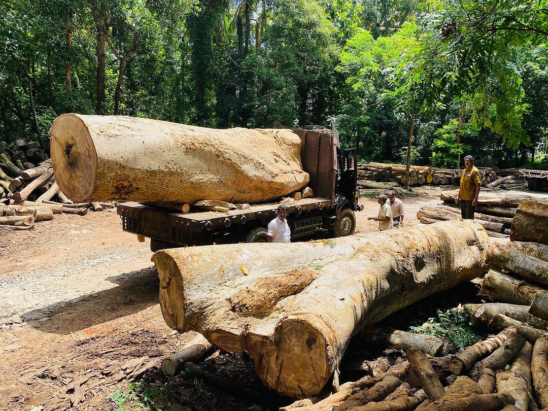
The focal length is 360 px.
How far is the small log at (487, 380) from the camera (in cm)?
291.4
